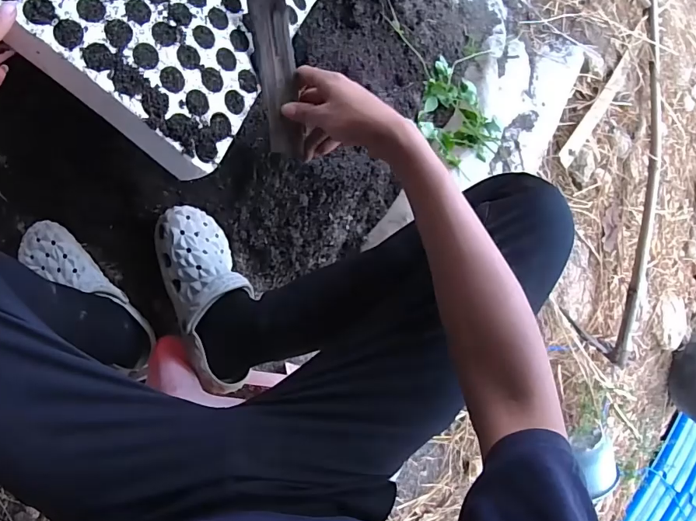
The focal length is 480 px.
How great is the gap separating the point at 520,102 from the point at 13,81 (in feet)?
3.074

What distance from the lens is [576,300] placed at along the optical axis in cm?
104.0

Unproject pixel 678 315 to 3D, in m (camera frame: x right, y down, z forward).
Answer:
(1.060, 0.103, 1.244)

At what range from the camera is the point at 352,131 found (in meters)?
0.439

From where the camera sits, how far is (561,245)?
1.593 ft

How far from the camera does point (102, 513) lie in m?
0.349

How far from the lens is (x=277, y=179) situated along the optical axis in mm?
713

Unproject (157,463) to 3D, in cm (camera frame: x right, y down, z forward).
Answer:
(-16.1, 17.6, 36.5)

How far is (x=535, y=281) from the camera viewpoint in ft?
1.561

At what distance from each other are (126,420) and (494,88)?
854 millimetres

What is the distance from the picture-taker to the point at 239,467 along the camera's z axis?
0.404 metres

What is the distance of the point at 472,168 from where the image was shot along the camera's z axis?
825mm

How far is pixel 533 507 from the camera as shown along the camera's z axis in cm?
26.3

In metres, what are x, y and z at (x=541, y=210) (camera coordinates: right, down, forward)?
(0.204, -0.058, 0.473)
